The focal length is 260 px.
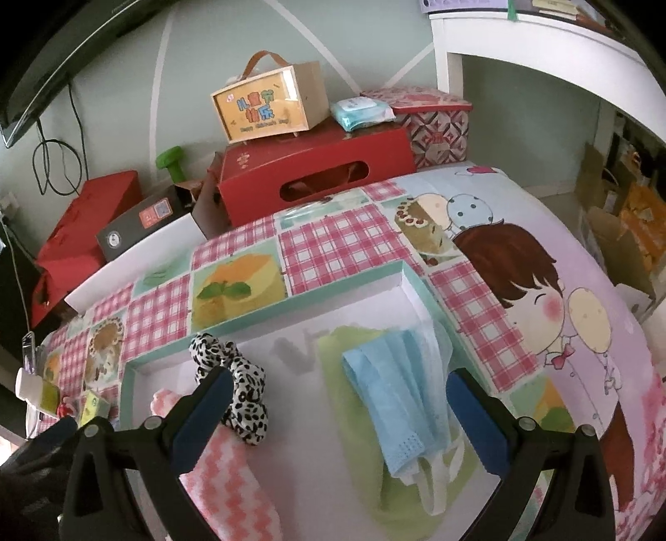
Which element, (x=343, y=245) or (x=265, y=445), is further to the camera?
(x=343, y=245)

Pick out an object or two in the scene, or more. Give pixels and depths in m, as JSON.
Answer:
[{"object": "pale blue pleated face mask", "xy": [396, 400], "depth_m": 0.137}, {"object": "lime-green cloth", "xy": [354, 416], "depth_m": 0.154}]

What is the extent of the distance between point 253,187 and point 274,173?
0.039 meters

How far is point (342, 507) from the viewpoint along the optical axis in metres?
0.123

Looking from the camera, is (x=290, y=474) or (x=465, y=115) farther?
(x=465, y=115)

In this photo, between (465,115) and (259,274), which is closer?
(259,274)

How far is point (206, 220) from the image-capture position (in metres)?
0.371

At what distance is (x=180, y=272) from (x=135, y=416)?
19.2cm

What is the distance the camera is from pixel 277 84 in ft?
1.044

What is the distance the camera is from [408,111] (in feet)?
1.223

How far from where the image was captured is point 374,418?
0.142 m

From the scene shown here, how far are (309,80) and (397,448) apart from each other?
0.512 meters

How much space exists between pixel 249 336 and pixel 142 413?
0.490ft

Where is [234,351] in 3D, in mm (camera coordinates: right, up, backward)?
(-76, -42, -175)

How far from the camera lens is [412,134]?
0.420m

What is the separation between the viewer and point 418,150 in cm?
45.1

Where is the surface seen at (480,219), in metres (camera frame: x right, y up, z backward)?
(0.159, 0.083, -0.245)

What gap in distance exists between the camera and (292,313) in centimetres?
20.8
